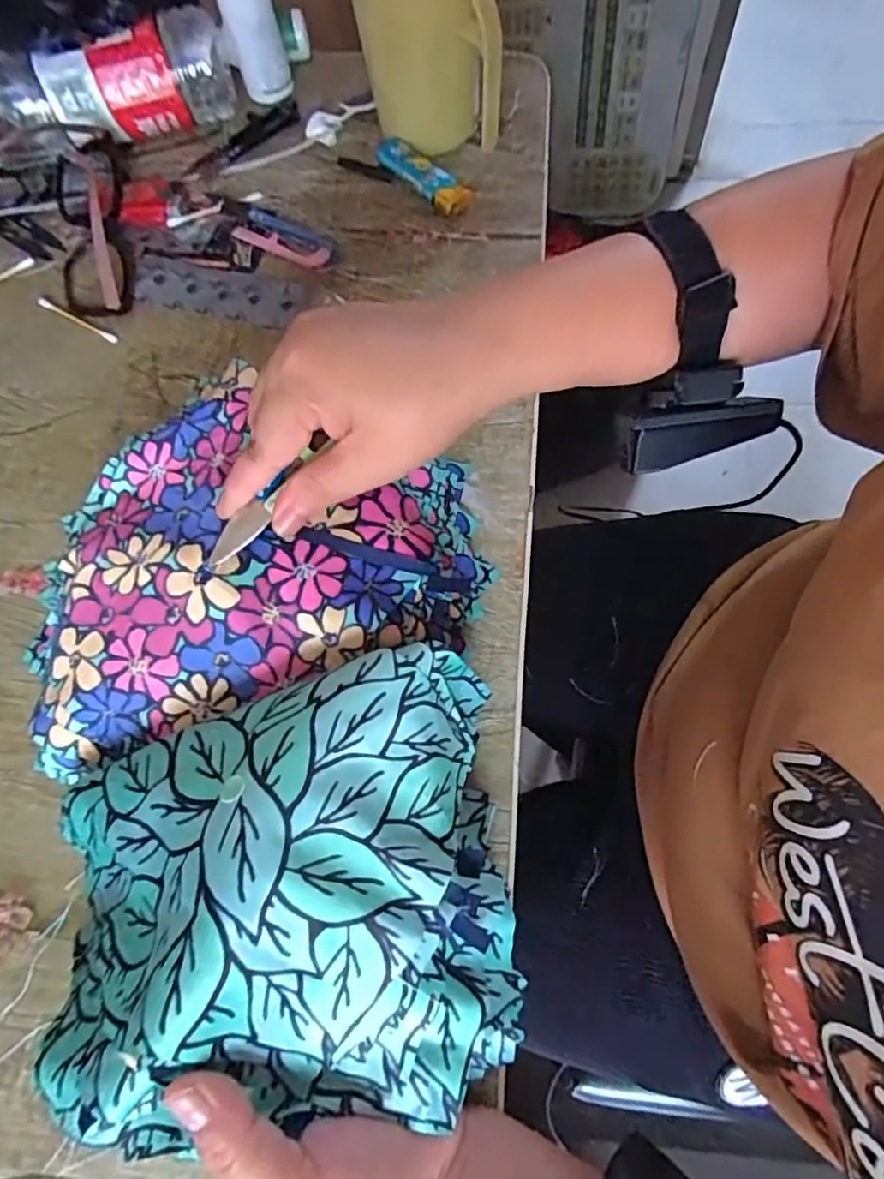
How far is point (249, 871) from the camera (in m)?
0.21
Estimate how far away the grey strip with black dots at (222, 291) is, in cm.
42.5
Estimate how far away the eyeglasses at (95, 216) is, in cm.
43.0
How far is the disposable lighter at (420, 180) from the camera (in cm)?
44.7
